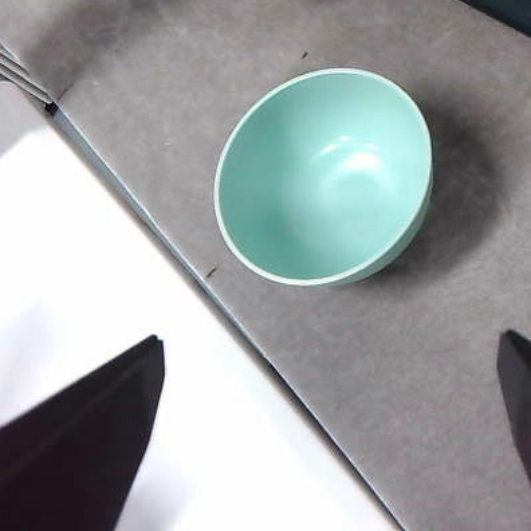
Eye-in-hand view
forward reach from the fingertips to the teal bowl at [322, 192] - 23.8 centimeters
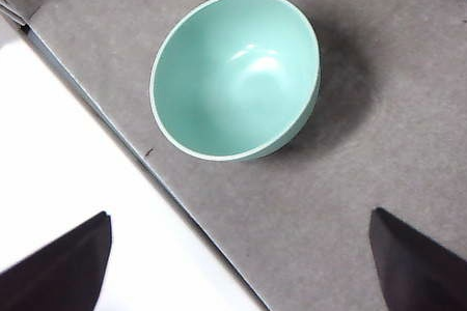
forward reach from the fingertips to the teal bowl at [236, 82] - 24.2 centimeters
